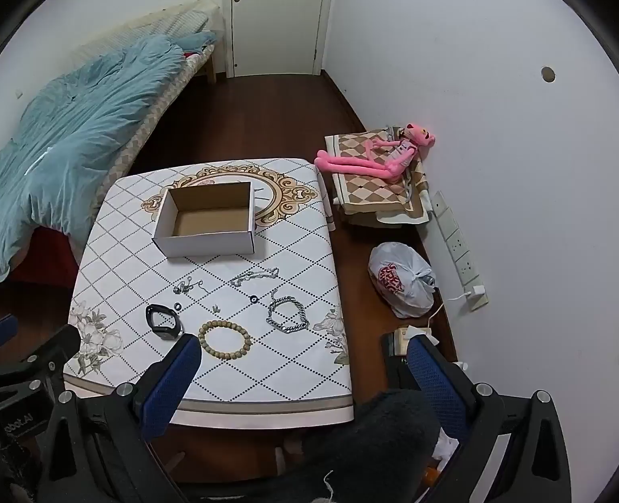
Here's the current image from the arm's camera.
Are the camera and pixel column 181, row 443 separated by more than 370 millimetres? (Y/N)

Y

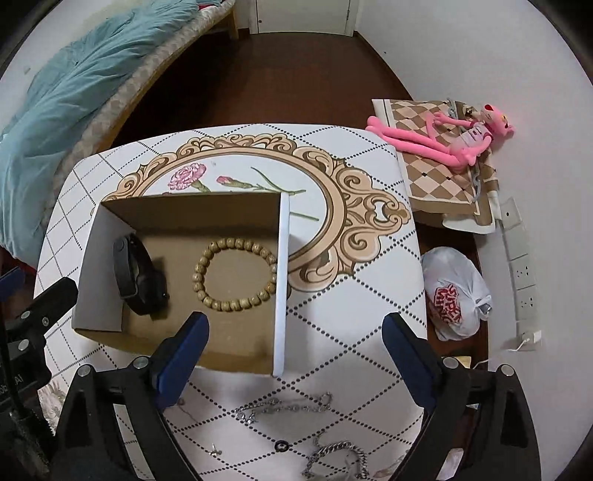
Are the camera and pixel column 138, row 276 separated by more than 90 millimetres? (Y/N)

Y

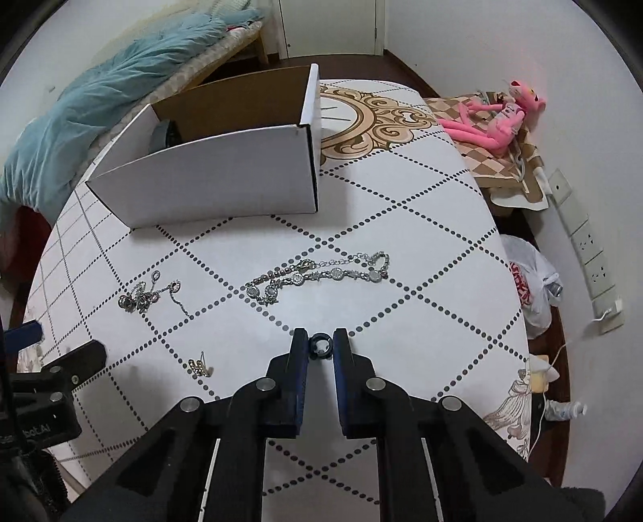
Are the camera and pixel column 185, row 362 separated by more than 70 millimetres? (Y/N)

Y

